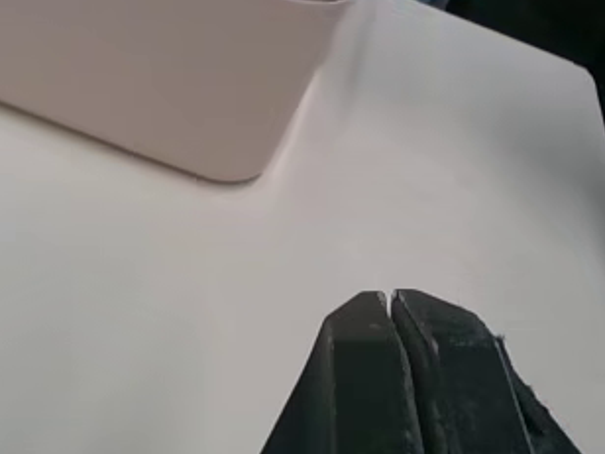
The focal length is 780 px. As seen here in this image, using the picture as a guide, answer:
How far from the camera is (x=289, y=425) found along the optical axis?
7.2 cm

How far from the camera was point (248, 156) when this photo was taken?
14.11 inches

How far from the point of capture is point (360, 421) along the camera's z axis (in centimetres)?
6.5

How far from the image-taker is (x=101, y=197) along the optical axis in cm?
33.2

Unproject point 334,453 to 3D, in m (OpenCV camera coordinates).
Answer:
(0.003, 0.018, 0.063)

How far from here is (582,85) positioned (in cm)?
82.6

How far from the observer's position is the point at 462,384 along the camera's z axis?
0.229 feet

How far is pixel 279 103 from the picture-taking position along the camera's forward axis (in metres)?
0.342

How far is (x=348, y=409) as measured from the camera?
66mm

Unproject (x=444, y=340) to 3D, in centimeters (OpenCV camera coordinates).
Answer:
(1.4, 1.1, 7.5)

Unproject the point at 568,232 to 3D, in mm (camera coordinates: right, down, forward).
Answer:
(152, 3, 438)

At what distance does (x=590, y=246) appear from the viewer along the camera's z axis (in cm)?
43.4
